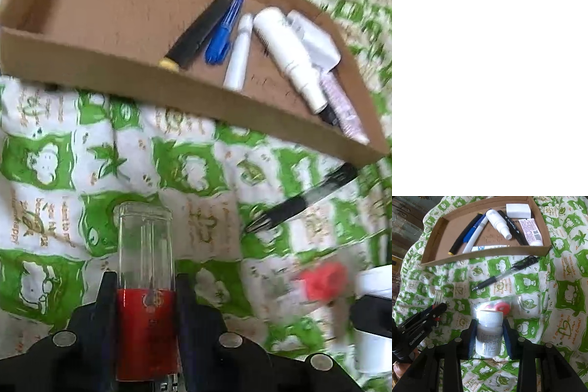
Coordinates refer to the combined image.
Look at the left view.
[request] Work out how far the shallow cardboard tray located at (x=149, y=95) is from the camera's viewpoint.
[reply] About 16.1 centimeters
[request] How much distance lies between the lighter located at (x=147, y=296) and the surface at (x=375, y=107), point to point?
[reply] About 27.1 centimeters
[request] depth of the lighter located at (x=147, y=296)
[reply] About 10.3 centimeters
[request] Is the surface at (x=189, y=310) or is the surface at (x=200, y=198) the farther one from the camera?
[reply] The surface at (x=200, y=198)
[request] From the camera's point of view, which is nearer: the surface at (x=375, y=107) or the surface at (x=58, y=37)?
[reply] The surface at (x=58, y=37)
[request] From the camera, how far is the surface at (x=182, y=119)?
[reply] About 19.1 centimeters
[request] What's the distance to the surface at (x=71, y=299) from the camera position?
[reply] About 11.9 centimeters
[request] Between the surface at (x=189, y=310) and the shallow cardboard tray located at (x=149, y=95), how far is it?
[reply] About 11.7 centimeters
